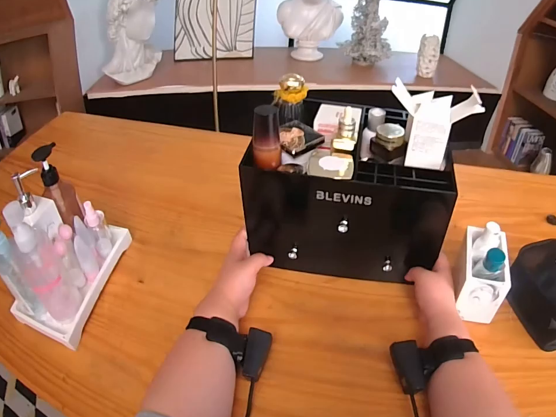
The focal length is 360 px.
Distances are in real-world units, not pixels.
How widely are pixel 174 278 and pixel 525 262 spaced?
0.553 meters

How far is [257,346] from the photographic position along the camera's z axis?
43.9 centimetres

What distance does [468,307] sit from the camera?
0.452 m

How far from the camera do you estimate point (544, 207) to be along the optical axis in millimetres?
660

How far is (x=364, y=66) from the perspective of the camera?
219.6 cm

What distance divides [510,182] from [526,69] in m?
1.574

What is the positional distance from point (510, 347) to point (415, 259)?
0.206 m

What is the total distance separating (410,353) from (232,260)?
0.267m

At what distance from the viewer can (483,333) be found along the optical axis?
1.484ft

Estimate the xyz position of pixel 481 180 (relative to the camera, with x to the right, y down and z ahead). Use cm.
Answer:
(47.9, -5.9, 74.9)

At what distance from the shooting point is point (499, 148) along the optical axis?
2127 millimetres

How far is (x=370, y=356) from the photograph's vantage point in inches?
17.48

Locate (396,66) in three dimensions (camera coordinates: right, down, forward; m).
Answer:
(0.742, -0.921, 2.101)

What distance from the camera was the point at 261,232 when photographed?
57.7 cm

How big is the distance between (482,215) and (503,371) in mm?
376

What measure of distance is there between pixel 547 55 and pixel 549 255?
6.518ft

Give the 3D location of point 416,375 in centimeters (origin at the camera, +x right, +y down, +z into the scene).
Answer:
(14.9, 20.8, 37.9)

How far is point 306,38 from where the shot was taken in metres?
2.144
